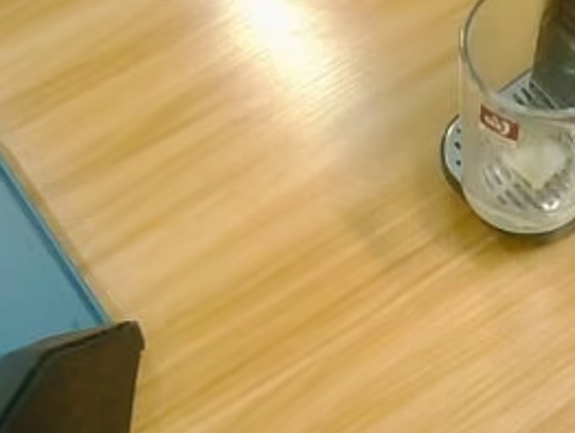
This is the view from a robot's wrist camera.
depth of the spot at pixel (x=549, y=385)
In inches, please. Close to 11.3 in.
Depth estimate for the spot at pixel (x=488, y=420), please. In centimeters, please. Depth: 28.3 cm.
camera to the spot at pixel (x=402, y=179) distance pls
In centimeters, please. 37.0 cm.
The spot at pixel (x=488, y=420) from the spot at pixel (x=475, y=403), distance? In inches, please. That's roughly 0.4 in.
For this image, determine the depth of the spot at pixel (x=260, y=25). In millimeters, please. Maybe 454 mm.
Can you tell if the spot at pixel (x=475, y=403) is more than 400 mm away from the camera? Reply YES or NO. NO
